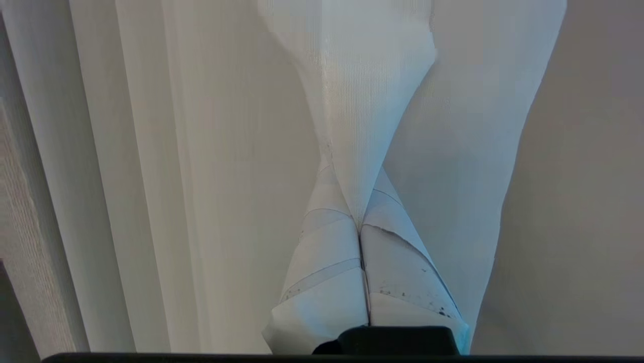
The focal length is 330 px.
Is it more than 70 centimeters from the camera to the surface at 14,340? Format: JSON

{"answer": false}

